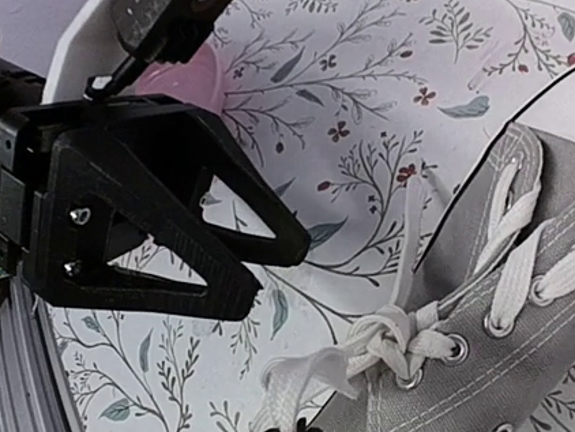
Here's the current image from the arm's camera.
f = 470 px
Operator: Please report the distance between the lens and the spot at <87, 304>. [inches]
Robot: About 6.1 in from the camera.
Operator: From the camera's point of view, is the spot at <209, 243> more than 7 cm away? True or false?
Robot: True.
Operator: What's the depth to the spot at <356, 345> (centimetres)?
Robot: Somewhere near 14.4 cm.
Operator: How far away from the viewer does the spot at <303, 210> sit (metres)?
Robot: Roughly 0.259 m.
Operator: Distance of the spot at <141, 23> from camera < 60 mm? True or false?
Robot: False.
